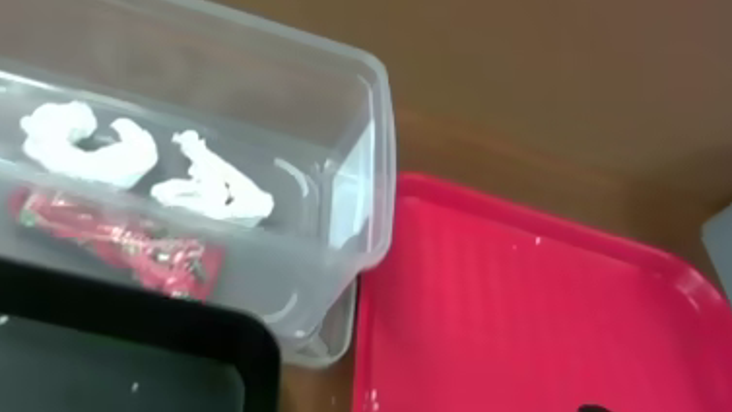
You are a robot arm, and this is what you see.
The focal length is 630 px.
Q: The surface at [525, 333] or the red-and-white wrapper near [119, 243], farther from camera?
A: surface at [525, 333]
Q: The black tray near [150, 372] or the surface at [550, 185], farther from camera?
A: surface at [550, 185]
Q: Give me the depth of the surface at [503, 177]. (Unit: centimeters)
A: 57.6
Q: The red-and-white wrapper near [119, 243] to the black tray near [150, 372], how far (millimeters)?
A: 81
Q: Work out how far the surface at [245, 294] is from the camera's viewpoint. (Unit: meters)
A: 0.339
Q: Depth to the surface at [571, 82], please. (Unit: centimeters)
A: 57.5
